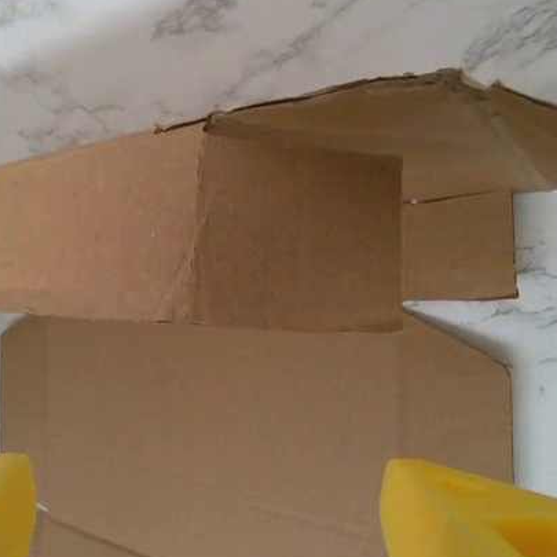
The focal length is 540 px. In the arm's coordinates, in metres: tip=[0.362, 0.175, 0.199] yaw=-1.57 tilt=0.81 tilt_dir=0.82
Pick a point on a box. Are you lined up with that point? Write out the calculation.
Box: pixel (222, 373)
Going straight down, the gripper lands at: (462, 385)
Gap right in the picture ~ -0.130 m
Gap up in the picture ~ -0.002 m
Picture right, in the arm's axes = (cos(yaw), sin(yaw)) = (cos(-1.57), sin(-1.57)) = (0.001, -1.000)
Picture up, in the arm's axes = (-sin(yaw), cos(yaw)) = (1.000, 0.001)
Move = gap right * picture right + gap up * picture up = -0.130 * (0.001, -1.000) + (-0.002) * (1.000, 0.001) = (-0.002, 0.130) m
Target = tip + move = (0.362, 0.175) + (-0.002, 0.130) = (0.360, 0.305) m
Distance to move = sqrt((-0.002)**2 + 0.130**2) = 0.130 m
Lined up (within 0.02 m)? 0.130 >= 0.02, so no
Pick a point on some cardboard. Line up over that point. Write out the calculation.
Cardboard: pixel (209, 461)
Going straight down, the gripper lands at: (462, 385)
Gap right in the picture ~ -0.141 m
Gap up in the picture ~ -0.054 m
Picture right, in the arm's axes = (cos(yaw), sin(yaw)) = (cos(-1.57), sin(-1.57)) = (0.001, -1.000)
Picture up, in the arm's axes = (-sin(yaw), cos(yaw)) = (1.000, 0.001)
Move = gap right * picture right + gap up * picture up = -0.141 * (0.001, -1.000) + (-0.054) * (1.000, 0.001) = (-0.054, 0.141) m
Target = tip + move = (0.362, 0.175) + (-0.054, 0.141) = (0.308, 0.316) m
Distance to move = sqrt((-0.054)**2 + 0.141**2) = 0.151 m
Lined up before the move (within 0.02 m)? 0.151 >= 0.02, so no
